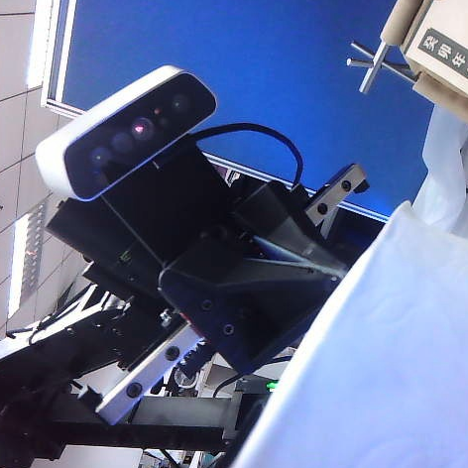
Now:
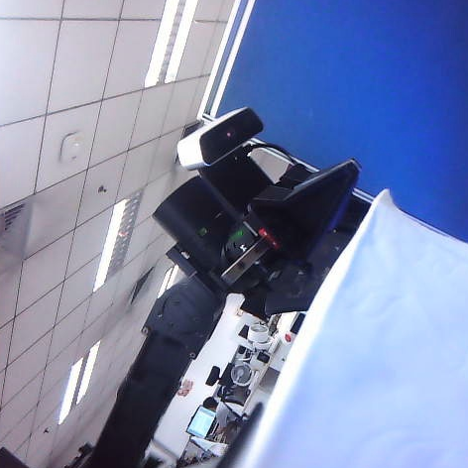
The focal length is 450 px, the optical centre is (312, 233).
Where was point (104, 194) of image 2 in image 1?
[1, 212]
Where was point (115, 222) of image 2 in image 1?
[20, 240]
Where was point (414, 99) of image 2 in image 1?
[280, 60]
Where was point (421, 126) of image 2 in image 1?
[292, 89]
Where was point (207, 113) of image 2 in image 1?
[53, 99]
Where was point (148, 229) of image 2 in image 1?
[59, 244]
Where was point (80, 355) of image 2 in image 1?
hidden
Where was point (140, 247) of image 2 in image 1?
[54, 263]
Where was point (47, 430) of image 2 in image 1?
out of view
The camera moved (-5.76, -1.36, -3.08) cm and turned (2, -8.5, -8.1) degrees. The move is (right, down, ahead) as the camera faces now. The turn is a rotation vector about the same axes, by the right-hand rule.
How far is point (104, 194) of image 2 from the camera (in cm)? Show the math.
Same point in image 1: (1, 212)
Lens distortion: small
Corrected for the turn = (1, 212) rotated by (-2, 8.5, 8.1) degrees = (96, 193)
Disparity in x = 96 − 104 = -8 px, too small to triangulate
Depth by eye ≈ 405.2 cm
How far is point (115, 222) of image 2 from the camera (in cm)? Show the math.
Same point in image 1: (20, 240)
Lens distortion: small
Corrected for the turn = (20, 240) rotated by (-2, 8.5, 8.1) degrees = (108, 221)
Disparity in x = 108 − 115 = -7 px, too small to triangulate
Depth by eye ≈ 447.9 cm
